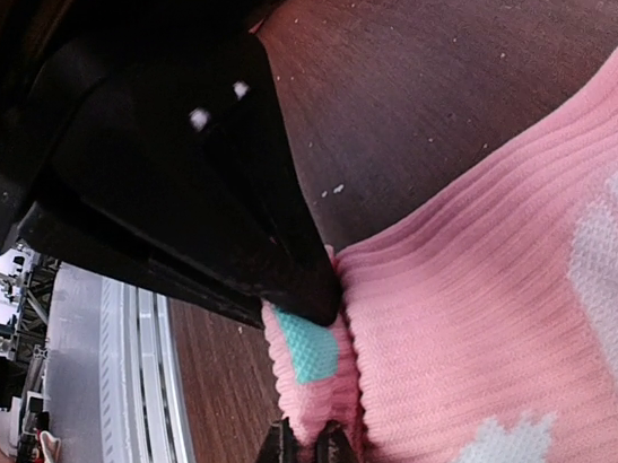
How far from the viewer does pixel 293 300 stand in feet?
0.290

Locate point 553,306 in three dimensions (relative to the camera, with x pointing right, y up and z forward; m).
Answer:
(0.049, -0.015, 0.066)

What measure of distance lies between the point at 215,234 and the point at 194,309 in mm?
131

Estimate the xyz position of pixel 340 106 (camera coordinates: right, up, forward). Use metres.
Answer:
(0.013, 0.051, 0.150)

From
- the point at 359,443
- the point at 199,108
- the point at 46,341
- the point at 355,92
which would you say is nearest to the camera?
the point at 199,108

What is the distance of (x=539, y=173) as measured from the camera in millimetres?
76

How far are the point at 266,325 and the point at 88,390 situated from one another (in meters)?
0.296

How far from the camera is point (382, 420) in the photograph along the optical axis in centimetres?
8.3

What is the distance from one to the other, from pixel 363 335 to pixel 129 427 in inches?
7.57

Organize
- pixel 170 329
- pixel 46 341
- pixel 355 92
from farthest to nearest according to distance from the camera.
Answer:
pixel 46 341
pixel 170 329
pixel 355 92

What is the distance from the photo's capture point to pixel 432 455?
2.87 inches

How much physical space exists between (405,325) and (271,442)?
0.042m

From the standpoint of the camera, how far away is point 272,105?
0.307ft

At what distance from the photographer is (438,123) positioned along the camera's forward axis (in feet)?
0.362

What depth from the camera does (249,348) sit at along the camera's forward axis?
0.144m

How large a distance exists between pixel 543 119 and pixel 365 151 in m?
0.063

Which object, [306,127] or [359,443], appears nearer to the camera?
[359,443]

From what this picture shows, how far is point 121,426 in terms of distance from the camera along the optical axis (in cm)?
21.0

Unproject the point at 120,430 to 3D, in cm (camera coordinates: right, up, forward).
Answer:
(-12.3, -13.2, 20.8)

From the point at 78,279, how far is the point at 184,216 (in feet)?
1.663

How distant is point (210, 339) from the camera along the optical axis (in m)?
0.167

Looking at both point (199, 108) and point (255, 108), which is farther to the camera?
point (255, 108)
